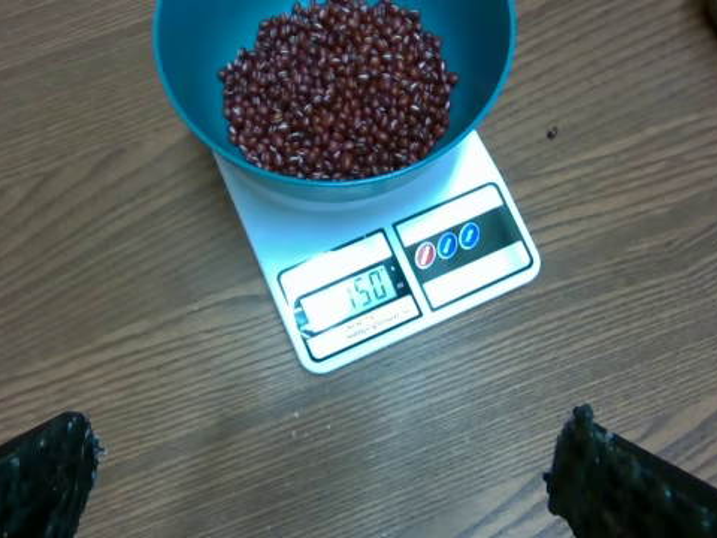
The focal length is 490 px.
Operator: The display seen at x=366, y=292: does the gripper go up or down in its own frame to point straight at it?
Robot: Move the gripper down.
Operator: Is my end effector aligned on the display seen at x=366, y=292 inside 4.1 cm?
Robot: no
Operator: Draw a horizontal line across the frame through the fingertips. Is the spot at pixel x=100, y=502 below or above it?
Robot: In the frame, the spot at pixel x=100, y=502 is below the fingertips.
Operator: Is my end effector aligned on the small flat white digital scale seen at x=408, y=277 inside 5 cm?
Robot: no
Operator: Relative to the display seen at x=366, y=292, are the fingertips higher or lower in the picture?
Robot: In the picture, the fingertips appear lower than the display seen at x=366, y=292.
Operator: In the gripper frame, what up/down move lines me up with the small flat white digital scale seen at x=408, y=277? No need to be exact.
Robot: Move the gripper 5 cm down.
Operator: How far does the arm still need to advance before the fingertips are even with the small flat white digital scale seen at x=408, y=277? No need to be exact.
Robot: Estimated 18 cm.
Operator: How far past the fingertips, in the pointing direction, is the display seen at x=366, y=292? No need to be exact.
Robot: I'd say 17 cm.
